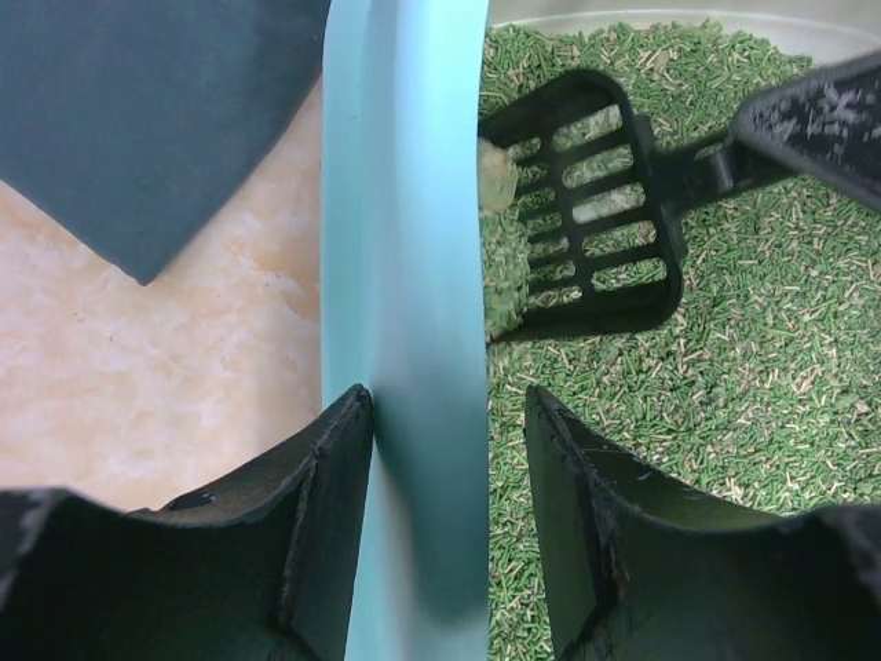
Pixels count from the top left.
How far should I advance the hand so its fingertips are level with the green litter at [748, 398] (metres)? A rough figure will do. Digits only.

0.06

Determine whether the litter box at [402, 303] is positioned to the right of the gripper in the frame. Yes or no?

No

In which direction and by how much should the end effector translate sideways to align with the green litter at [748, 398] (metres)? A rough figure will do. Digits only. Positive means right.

0.14

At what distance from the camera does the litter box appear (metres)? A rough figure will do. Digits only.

0.11

